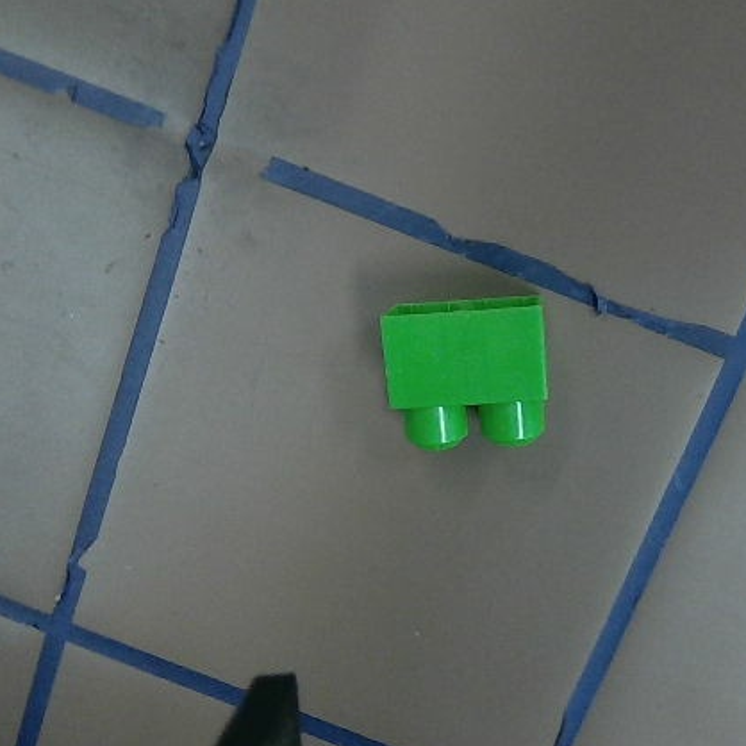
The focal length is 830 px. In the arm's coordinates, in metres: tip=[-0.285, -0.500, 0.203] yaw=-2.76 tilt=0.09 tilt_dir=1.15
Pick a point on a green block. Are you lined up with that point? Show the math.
Green block: at (455, 356)
Spot straight below the gripper: (545, 455)
Error right in the image: about -0.034 m
Error up in the image: about 0.048 m
Image right, in the arm's axes = (cos(yaw), sin(yaw)) = (cos(-2.76), sin(-2.76)) = (-0.928, -0.372)
Image up, in the arm's axes = (-sin(yaw), cos(yaw)) = (0.372, -0.928)
Move = error right * image right + error up * image up = -0.034 * (-0.928, -0.372) + 0.048 * (0.372, -0.928) = (0.049, -0.032) m
New position = tip + move = (-0.285, -0.500) + (0.049, -0.032) = (-0.236, -0.532) m
Length of the move = sqrt(0.049^2 + (-0.032)^2) = 0.059 m
Lined up (within 0.02 m)? 0.059 >= 0.02, so no
